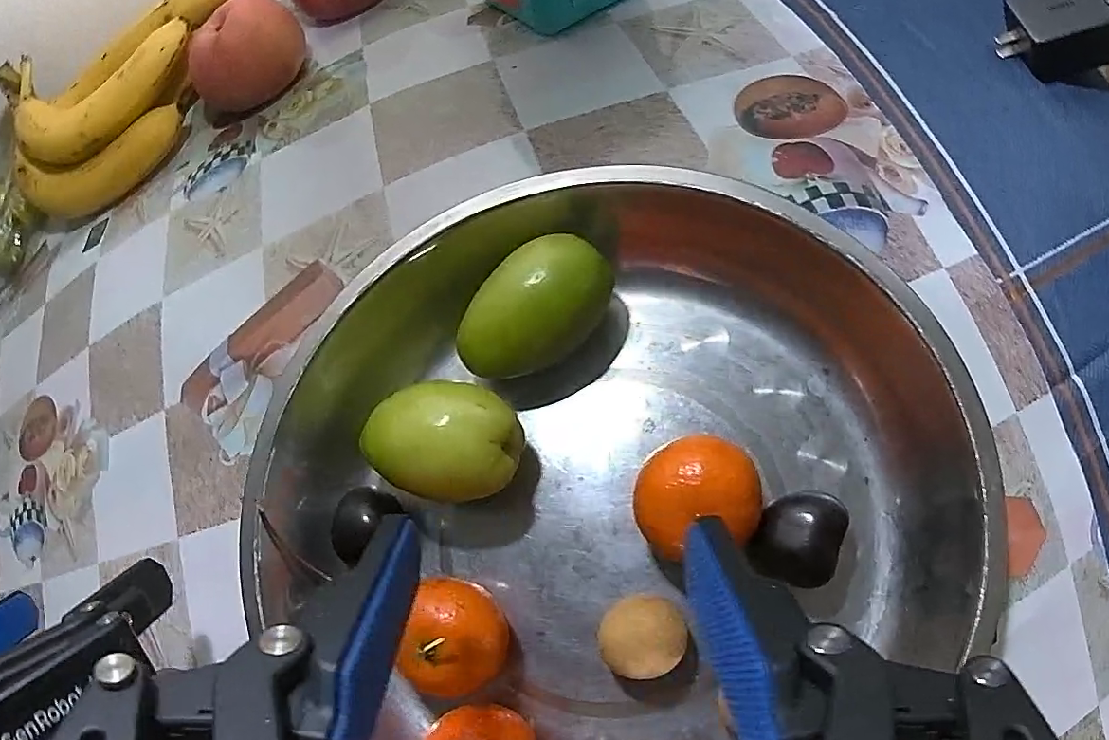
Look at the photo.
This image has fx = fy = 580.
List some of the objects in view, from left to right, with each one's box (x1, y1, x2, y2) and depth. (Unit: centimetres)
1. yellow banana: [14, 104, 182, 219], 28.0 cm
2. black round fruit: [331, 487, 404, 565], 17.9 cm
3. green fruit: [360, 380, 525, 502], 16.5 cm
4. green fruit: [457, 233, 614, 379], 17.6 cm
5. small brown ball: [597, 594, 689, 680], 14.8 cm
6. black round fruit: [747, 492, 849, 589], 14.7 cm

